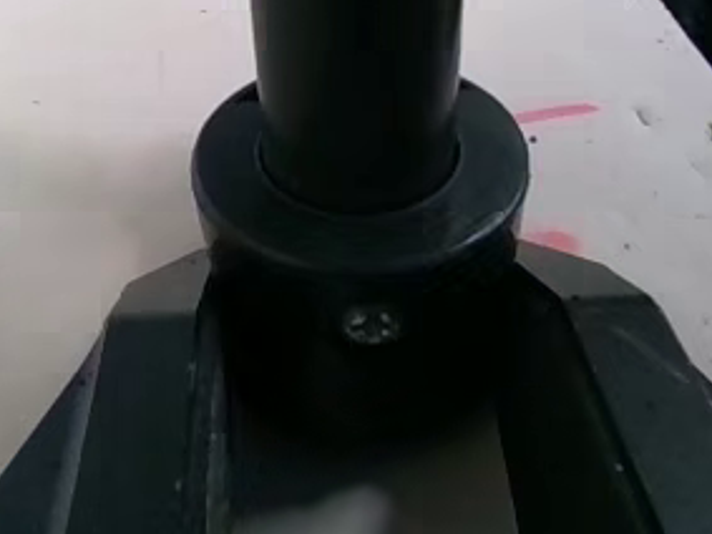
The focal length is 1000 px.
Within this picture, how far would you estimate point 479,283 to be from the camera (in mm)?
82

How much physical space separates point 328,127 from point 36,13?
7.5 cm

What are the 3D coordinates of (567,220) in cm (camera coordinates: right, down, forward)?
(2.4, -0.6, 11.6)

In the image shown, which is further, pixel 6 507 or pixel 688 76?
pixel 688 76

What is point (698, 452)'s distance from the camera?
0.068 meters

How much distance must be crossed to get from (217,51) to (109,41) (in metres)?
0.015

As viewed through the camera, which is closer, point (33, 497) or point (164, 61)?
point (33, 497)

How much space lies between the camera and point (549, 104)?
0.128 meters

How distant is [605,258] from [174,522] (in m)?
0.066

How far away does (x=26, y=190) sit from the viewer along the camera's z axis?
11.2cm

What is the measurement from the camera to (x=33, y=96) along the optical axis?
0.122m

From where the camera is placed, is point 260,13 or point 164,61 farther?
point 164,61

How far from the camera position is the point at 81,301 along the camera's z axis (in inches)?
4.06

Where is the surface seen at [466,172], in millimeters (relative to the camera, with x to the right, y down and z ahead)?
(9, -8, 82)

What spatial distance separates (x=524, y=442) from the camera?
8.4cm

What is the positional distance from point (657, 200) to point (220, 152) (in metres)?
0.058

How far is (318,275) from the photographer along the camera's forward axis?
0.076 m

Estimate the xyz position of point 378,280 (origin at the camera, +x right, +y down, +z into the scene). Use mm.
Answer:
(2, 1, 76)

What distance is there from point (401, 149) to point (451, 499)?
3.6 centimetres

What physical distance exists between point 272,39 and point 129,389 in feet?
0.090

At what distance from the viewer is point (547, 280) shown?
8.1 centimetres
